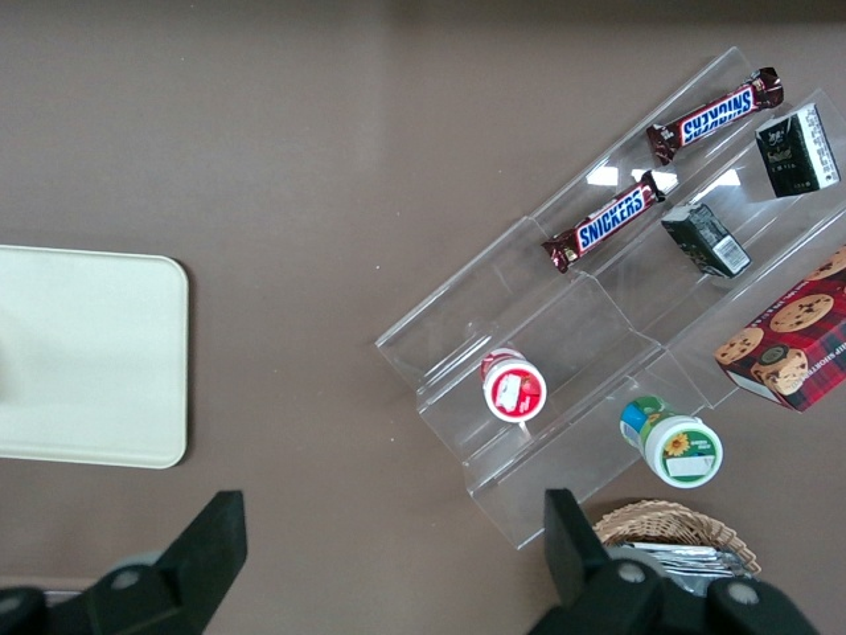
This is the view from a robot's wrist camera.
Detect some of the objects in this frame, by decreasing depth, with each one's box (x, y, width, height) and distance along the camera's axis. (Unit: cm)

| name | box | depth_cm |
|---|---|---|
| clear plastic tiered organizer | [377, 48, 469, 500] | 59.8 |
| round wicker basket | [594, 500, 167, 74] | 59.3 |
| chocolate candy bar | [543, 172, 122, 101] | 52.1 |
| chocolate candy bar | [661, 204, 90, 74] | 48.2 |
| white jar with red label | [481, 348, 66, 75] | 41.3 |
| white jar with green label | [620, 396, 103, 92] | 37.4 |

